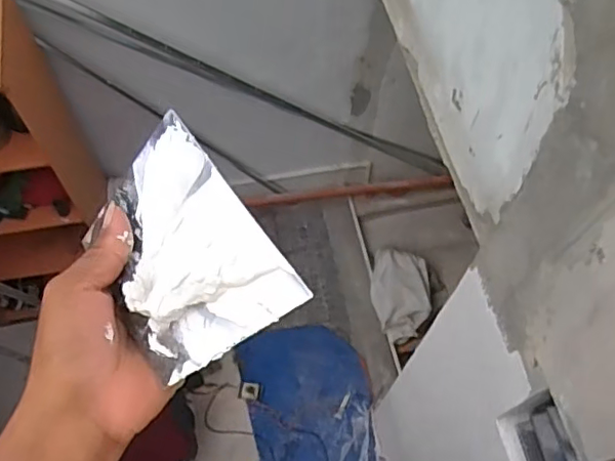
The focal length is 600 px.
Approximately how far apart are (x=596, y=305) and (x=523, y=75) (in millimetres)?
418

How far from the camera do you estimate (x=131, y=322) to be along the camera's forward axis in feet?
1.11

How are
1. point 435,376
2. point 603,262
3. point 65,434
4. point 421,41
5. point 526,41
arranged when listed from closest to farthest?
point 65,434 < point 603,262 < point 526,41 < point 421,41 < point 435,376

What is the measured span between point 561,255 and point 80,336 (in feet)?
3.04

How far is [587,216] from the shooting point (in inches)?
36.90

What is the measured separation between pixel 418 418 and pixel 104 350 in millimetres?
2387

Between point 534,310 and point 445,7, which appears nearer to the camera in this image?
point 534,310

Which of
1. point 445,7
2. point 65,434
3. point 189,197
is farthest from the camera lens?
point 445,7

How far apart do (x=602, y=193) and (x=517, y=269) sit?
0.37m

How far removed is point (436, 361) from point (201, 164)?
83.69 inches

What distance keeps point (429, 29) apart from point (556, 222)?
0.70 meters

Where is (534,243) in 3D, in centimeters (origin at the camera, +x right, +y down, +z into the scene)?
(43.2, 2.4, 114.1)

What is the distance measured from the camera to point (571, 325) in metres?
1.07

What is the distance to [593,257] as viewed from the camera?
94.5 cm

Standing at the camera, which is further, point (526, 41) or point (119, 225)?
point (526, 41)

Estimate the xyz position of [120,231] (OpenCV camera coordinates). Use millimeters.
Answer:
(-108, 0, 347)

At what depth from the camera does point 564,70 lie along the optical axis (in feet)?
3.05

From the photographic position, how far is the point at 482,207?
1381 millimetres

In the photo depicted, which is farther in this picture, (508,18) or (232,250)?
(508,18)

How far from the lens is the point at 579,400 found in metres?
1.10

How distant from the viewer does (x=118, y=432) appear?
30.8 centimetres

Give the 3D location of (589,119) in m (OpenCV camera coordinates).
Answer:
(0.415, -0.164, 0.882)

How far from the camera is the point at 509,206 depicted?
1.23m
